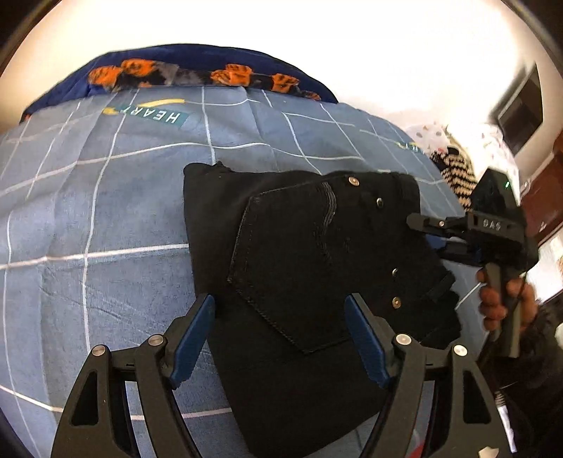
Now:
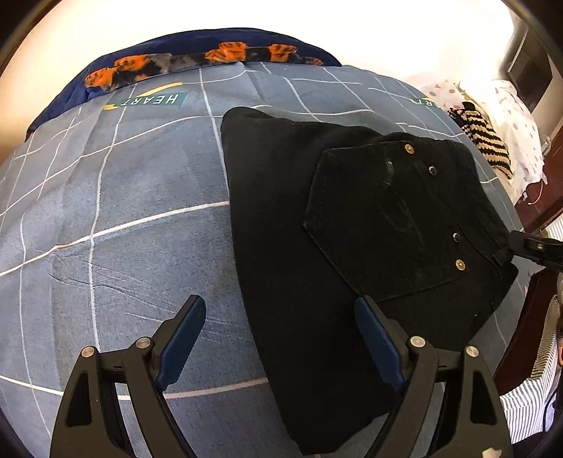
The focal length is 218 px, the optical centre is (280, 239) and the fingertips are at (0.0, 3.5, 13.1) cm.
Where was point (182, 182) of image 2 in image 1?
[179, 216]
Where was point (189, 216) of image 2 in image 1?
[186, 252]
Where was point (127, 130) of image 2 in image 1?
[125, 143]
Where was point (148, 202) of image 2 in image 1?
[145, 231]
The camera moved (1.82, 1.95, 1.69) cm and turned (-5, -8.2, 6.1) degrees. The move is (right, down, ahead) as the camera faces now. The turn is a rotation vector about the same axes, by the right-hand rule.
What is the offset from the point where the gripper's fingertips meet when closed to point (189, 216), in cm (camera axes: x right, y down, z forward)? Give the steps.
In image 1: (186, 252)
Lens distortion: small
Without the rotation = (186, 252) rotated by (5, 8.2, -6.1) degrees = (222, 241)
Disparity in x = 222 - 189 = 33 px
Pixels from centre = 222 - 280 = -58 px
Depth = (focal length × move right - pixels from centre × move ahead) / disparity = (218 × 1.82 - (-58) × 1.69) / 33 = (396.76 - (-98.02)) / 33 = 494.78 / 33 = 15.0 cm
Right of the camera ≈ -6.7 cm
Down from the camera ≈ -1.7 cm
From the fingertips = (right, down, depth) - fingertips = (-6.7, -1.7, 15.0) - (0.0, 3.5, 13.1) = (-6.7, -5.2, 1.9) cm
Between the fingers? no
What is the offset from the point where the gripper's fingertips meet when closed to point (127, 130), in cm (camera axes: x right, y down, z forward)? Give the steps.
In image 1: (125, 143)
Lens distortion: too large to triangulate
Depth by eye ≈ 19.1 cm
Right of the camera ≈ -18.5 cm
Down from the camera ≈ -13.2 cm
From the fingertips = (right, down, depth) - fingertips = (-18.5, -13.2, 19.1) - (0.0, 3.5, 13.1) = (-18.5, -16.7, 6.0) cm
Between the fingers? no
